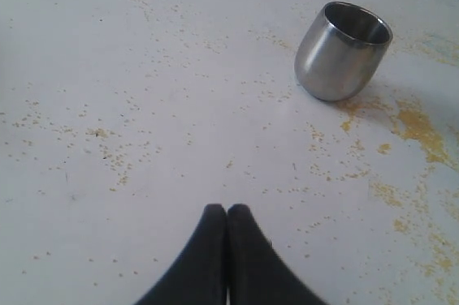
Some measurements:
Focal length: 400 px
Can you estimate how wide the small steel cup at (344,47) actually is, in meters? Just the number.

0.069

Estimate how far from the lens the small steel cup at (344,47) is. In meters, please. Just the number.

0.335

